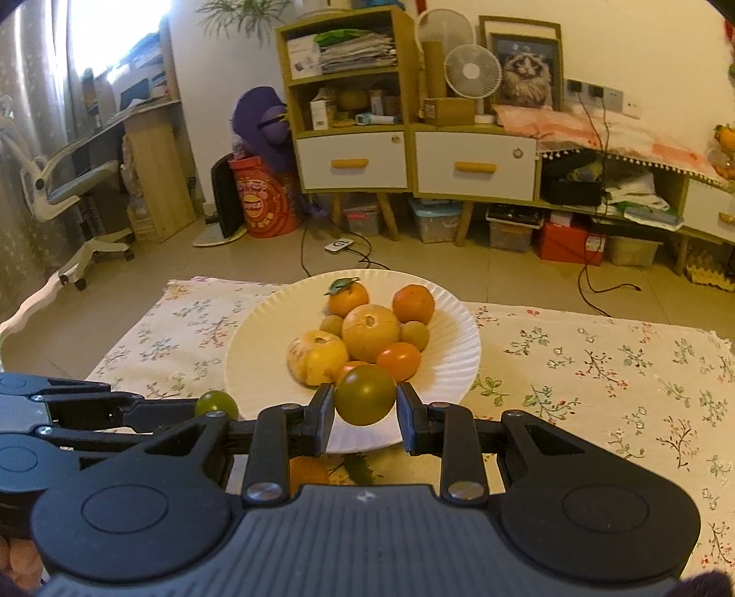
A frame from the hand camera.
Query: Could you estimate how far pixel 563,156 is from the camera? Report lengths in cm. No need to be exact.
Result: 78 cm
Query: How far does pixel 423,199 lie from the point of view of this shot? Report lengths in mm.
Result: 1090 mm
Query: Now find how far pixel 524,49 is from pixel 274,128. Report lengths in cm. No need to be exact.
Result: 91 cm
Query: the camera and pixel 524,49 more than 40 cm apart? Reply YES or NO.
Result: YES
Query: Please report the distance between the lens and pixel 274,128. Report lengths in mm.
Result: 1038 mm
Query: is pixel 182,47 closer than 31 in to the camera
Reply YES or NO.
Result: NO
